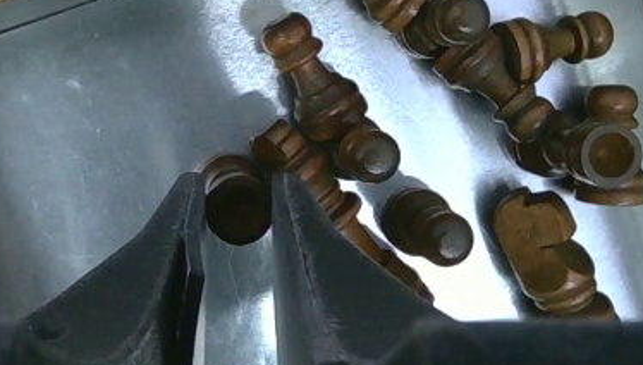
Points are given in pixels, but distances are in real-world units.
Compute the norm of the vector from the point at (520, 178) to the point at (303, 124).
It's about 5.9 centimeters.
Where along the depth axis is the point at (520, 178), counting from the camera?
It's about 18.9 centimeters away.
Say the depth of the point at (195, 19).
17.0 centimeters or so.
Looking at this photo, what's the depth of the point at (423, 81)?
Around 18.2 centimeters.
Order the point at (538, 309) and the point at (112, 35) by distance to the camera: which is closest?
The point at (112, 35) is nearer.
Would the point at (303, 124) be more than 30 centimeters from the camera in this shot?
Nope.
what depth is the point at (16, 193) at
I'd say 16.8 centimeters.
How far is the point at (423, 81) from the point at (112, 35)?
Around 7.5 centimeters.
